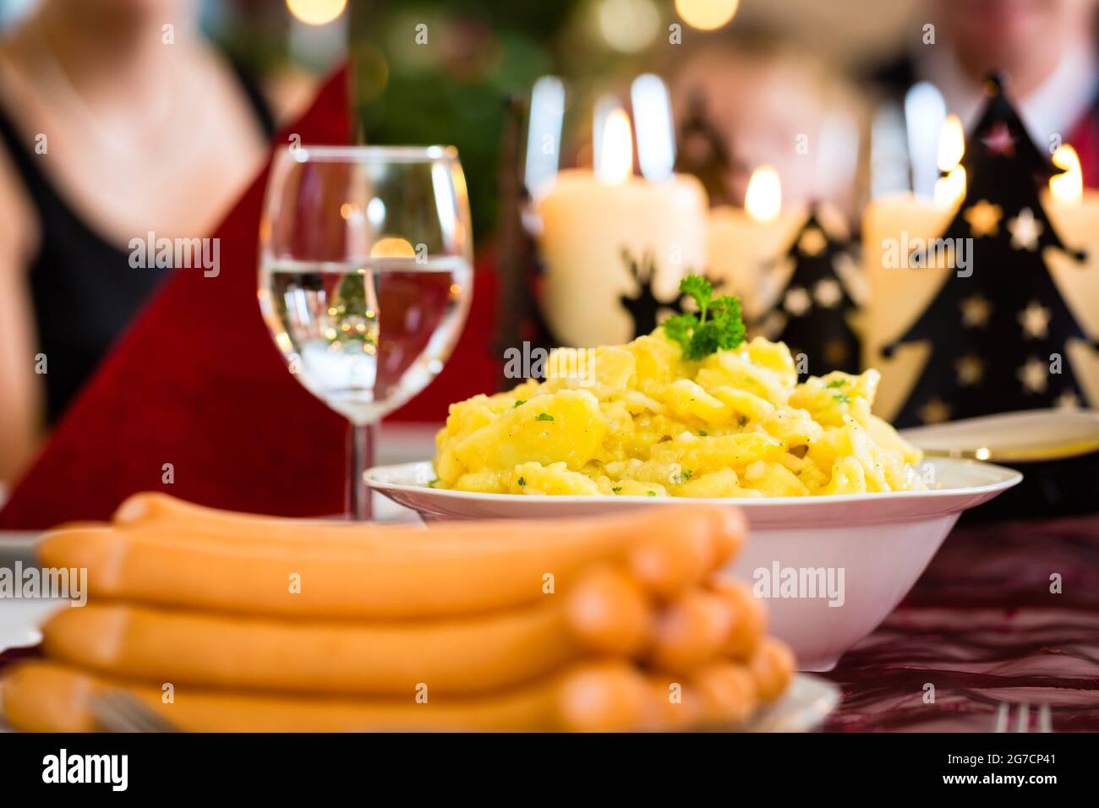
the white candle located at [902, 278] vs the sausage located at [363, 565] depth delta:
38.8 centimeters
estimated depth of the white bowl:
60.3 centimeters
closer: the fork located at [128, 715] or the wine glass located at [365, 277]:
the fork
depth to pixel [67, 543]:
53.1 centimeters
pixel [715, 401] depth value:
65.7 centimeters
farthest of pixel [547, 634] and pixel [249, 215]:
pixel [249, 215]
